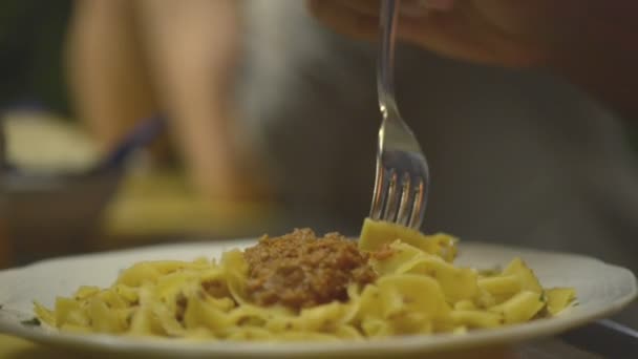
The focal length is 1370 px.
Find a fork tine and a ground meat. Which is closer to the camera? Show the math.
Fork tine: pixel (379, 193), depth ≈ 66.7 cm
Ground meat: pixel (304, 269), depth ≈ 57.4 cm
Depths: 57.4 < 66.7
Closer to the camera: ground meat
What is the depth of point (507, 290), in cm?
61.6
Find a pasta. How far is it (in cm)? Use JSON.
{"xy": [358, 316], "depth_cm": 55.7}
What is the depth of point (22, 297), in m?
0.631
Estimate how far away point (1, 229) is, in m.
0.821
